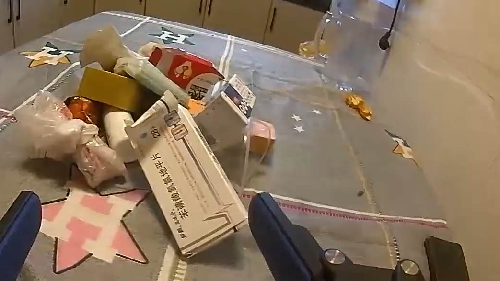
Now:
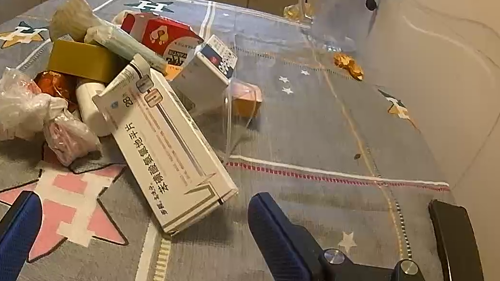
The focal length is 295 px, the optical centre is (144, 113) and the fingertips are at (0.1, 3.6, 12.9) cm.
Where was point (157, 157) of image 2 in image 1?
[179, 186]
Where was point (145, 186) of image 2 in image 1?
[167, 211]
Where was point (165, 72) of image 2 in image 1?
[188, 106]
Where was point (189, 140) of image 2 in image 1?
[210, 173]
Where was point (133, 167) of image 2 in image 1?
[156, 193]
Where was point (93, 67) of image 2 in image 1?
[121, 97]
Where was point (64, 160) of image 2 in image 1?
[92, 182]
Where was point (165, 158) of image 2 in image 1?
[187, 187]
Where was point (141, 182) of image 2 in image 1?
[163, 207]
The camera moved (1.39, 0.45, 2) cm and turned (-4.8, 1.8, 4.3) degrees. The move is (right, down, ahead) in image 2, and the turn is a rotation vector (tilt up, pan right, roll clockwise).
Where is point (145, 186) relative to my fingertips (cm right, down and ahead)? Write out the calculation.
In image 1: (167, 211)
Lens distortion: too large to triangulate
Estimated depth ≈ 18.9 cm
Right of the camera = (x - centre x) * depth / focal length = (145 - 144) * 18.9 / 295 = 0.1 cm
Down from the camera = (y - centre y) * depth / focal length = (186 - 113) * 18.9 / 295 = 4.7 cm
Offset = (right, down, depth) - fingertips = (0.1, 4.7, 18.9) - (0.1, 3.6, 12.9) = (0.0, 1.1, 6.0) cm
Between the fingers? no
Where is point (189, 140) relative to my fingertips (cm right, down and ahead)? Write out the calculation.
In image 1: (210, 173)
Lens distortion: too large to triangulate
Estimated depth ≈ 18.7 cm
Right of the camera = (x - centre x) * depth / focal length = (189 - 144) * 18.7 / 295 = 2.9 cm
Down from the camera = (y - centre y) * depth / focal length = (140 - 113) * 18.7 / 295 = 1.7 cm
Offset = (right, down, depth) - fingertips = (2.9, 1.7, 18.7) - (0.1, 3.6, 12.9) = (2.8, -1.9, 5.8) cm
Between the fingers? no
